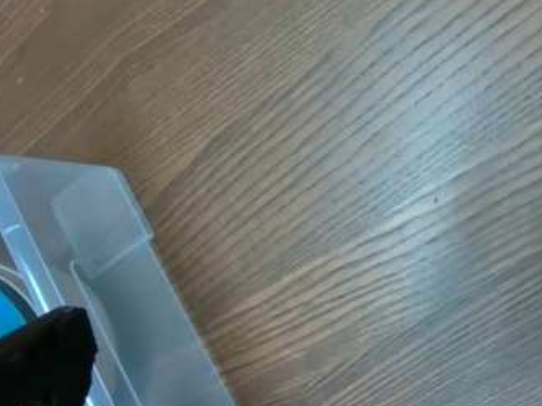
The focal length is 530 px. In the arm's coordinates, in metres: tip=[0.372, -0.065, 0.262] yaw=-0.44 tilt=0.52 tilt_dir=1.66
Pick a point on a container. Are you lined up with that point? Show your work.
Container: pixel (8, 206)
Going straight down, the gripper lands at: (452, 201)
Offset right in the image ~ -0.238 m
Offset up in the image ~ 0.002 m
Image right, in the arm's axes = (cos(yaw), sin(yaw)) = (cos(-0.44), sin(-0.44)) = (0.905, -0.426)
Image up, in the arm's axes = (-sin(yaw), cos(yaw)) = (0.426, 0.905)
Move = offset right * image right + offset up * image up = -0.238 * (0.905, -0.426) + 0.002 * (0.426, 0.905) = (-0.215, 0.103) m
New position = tip + move = (0.372, -0.065) + (-0.215, 0.103) = (0.157, 0.038) m
Length of the move = sqrt((-0.215)**2 + 0.103**2) = 0.238 m
Lined up (within 0.02 m)? 0.238 >= 0.02, so no
